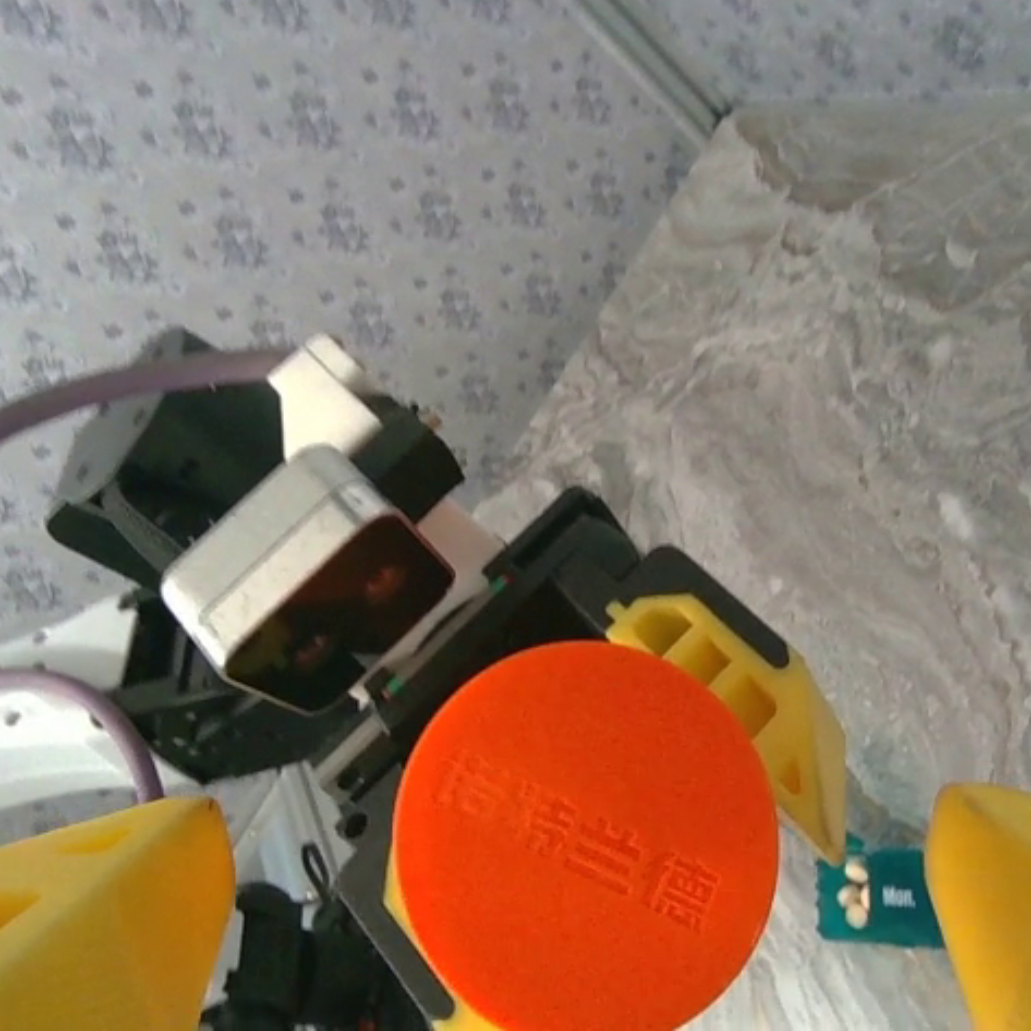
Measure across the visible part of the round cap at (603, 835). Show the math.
Real span ≈ 4.9 cm
Opposite edges: (393, 835), (777, 835)
Span in the image = 777 - 393 = 384 px
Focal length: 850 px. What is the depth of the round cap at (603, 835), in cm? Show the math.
Distance from the camera = focal length * real span / span in the image = 850 * 4.9 / 384 = 10.8 cm
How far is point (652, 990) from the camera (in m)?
0.102
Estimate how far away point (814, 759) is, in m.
0.164
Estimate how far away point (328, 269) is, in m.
0.743
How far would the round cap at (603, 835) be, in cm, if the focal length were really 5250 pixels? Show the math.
Distance from the camera = focal length * real span / span in the image = 5250 * 4.9 / 384 = 67.0 cm
